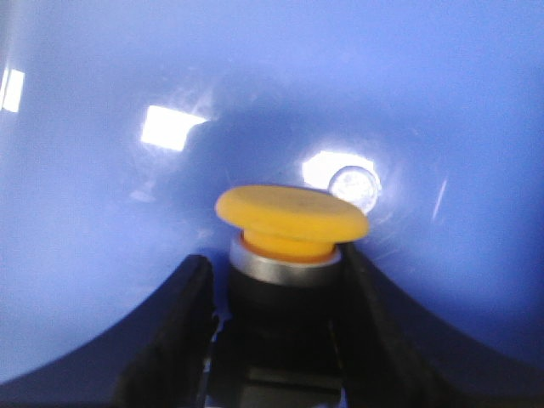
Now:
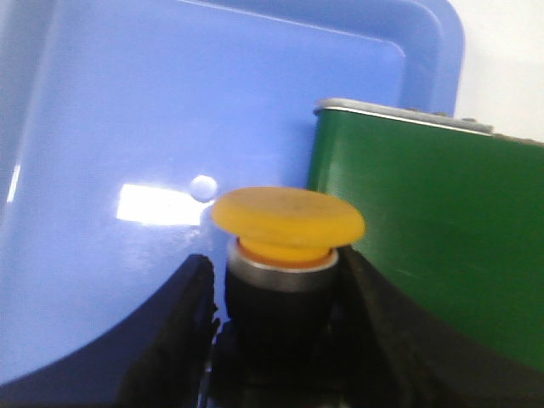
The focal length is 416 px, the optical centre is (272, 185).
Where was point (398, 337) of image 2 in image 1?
on the gripper
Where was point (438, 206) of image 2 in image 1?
out of view
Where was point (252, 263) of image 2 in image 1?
moved
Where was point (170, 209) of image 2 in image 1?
hidden
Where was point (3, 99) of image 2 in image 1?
out of view
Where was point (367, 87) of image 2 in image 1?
out of view
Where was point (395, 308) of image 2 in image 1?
on the gripper
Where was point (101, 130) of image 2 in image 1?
[159, 48]
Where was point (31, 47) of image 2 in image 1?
out of view
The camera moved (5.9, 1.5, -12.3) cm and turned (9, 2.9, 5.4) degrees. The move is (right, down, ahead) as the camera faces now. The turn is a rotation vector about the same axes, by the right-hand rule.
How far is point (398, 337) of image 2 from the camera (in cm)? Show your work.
Match in image 1: it moves with the camera, so can't triangulate
Depth ≈ 7.8 cm
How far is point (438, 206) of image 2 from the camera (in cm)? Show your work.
Match in image 1: out of view, so can't triangulate
Depth ≈ 19.0 cm
